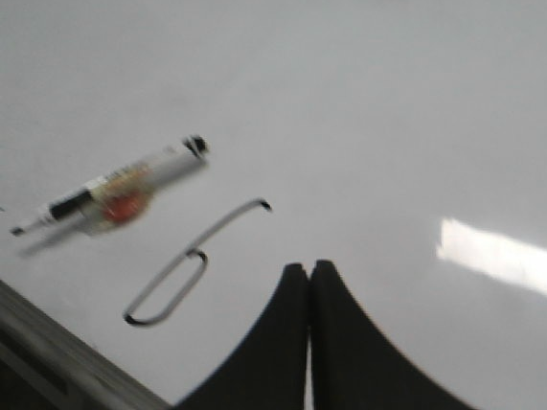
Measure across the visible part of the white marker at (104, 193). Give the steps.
True span ≈ 15.3 cm
Opposite edges: (14, 234), (206, 148)
Span in the image = √((206 − 14)² + (234 − 148)²) = 210 px
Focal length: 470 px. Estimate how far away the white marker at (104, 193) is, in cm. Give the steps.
Depth = focal length × true span ÷ span in the image = 470 × 15.3 ÷ 210 = 34.2 cm
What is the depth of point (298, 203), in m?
0.301
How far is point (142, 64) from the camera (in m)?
0.420
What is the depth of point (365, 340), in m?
0.078
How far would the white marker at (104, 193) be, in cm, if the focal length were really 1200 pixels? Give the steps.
Depth = focal length × true span ÷ span in the image = 1200 × 15.3 ÷ 210 = 87.4 cm
